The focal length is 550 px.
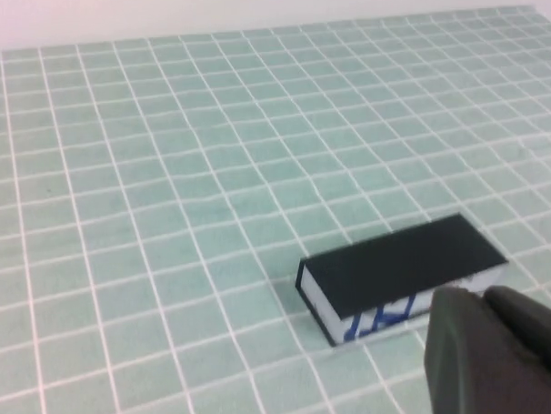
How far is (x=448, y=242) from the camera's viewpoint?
461 mm

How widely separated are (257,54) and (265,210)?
322 millimetres

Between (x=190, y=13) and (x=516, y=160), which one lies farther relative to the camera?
(x=190, y=13)

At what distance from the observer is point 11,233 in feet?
1.61

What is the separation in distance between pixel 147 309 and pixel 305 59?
18.25 inches

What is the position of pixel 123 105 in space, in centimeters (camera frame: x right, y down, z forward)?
(-18.1, -12.1, 65.5)

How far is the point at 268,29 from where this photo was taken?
2.735ft

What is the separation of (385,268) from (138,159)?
0.961ft

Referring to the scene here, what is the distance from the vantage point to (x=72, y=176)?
21.81 inches

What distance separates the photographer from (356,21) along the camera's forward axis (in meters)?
0.88

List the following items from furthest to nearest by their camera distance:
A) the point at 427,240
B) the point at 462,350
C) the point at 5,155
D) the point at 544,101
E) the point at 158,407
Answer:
the point at 544,101 > the point at 5,155 > the point at 427,240 > the point at 158,407 > the point at 462,350

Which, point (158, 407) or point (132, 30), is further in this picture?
point (132, 30)

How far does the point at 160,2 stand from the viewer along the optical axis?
0.77 m

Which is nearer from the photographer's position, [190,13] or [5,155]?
[5,155]

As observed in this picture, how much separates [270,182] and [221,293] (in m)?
0.15

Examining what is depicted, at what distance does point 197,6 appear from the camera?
792 millimetres

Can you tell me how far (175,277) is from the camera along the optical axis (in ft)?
1.53

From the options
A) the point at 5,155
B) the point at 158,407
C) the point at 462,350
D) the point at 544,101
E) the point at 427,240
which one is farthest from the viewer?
the point at 544,101

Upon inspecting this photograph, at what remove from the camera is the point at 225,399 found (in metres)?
0.39

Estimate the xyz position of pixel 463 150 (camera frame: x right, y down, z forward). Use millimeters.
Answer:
(216, -65, 641)

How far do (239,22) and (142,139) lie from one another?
31.1cm

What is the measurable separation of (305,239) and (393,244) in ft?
0.30

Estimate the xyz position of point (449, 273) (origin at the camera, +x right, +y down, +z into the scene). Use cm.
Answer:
(13.8, 5.3, 43.9)
